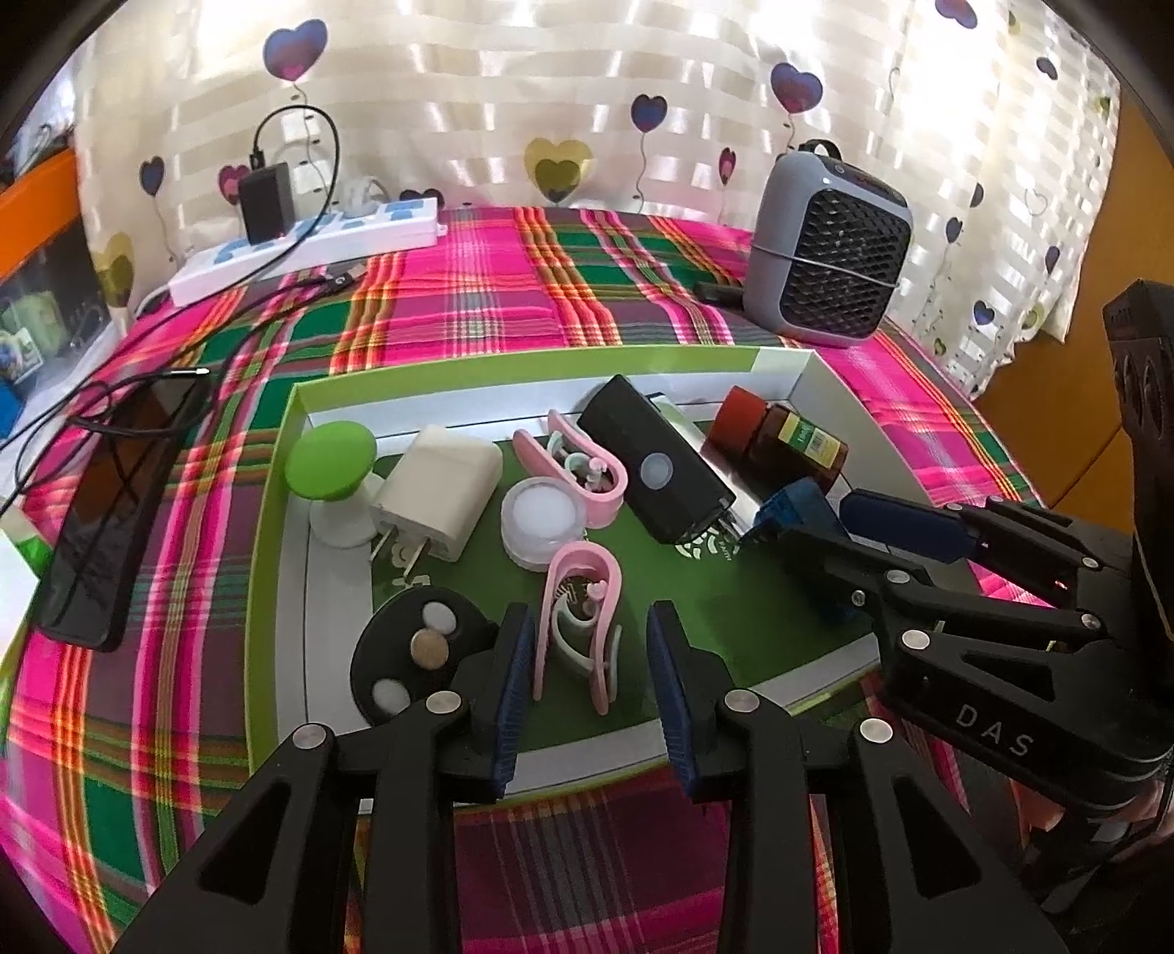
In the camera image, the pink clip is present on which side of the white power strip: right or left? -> right
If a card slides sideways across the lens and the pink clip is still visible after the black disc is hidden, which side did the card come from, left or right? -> left
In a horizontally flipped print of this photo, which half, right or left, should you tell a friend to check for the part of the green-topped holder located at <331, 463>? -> right
